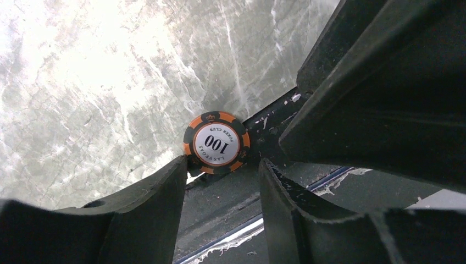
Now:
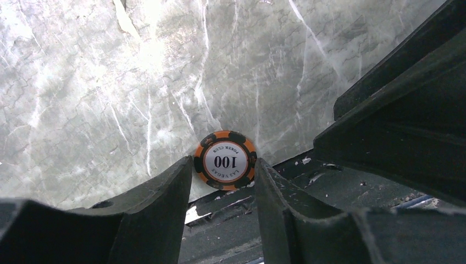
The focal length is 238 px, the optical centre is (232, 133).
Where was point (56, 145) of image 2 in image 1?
[27, 126]
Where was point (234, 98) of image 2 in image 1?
[204, 38]
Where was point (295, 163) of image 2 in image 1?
[285, 103]
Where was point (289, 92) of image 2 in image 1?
[263, 21]
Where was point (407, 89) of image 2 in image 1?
moved
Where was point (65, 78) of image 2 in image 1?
[14, 49]
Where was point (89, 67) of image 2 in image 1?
[36, 30]
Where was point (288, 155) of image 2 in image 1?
[276, 95]
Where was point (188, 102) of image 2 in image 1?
[154, 53]
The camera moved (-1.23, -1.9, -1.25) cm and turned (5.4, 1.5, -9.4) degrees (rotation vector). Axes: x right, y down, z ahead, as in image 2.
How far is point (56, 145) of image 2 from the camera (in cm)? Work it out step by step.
In image 1: (27, 126)
Lens distortion: small
With the camera's turn undone = (27, 126) rotated by (-5.4, -1.5, 9.4) degrees = (19, 114)
Disparity in x = 19 - 56 = -37 px
Pixels from centre = 19 - 232 = -213 px
Depth = (focal length * move right - pixels from centre * move ahead) / disparity = (238 * (-1.23) - (-213) * (-1.25)) / (-37) = (-292.74 - 266.25) / (-37) = -558.99 / (-37) = 15.1 cm
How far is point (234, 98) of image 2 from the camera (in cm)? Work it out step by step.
In image 1: (204, 38)
Lens distortion: small
With the camera's turn undone = (204, 38) rotated by (-5.4, -1.5, 9.4) degrees = (212, 59)
Disparity in y = 59 - 98 = -39 px
Pixels from centre = 59 - 133 = -74 px
Depth = (focal length * move down - pixels from centre * move ahead) / disparity = (238 * (-1.9) - (-74) * (-1.25)) / (-39) = (-452.2 - 92.5) / (-39) = -544.7 / (-39) = 14.0 cm
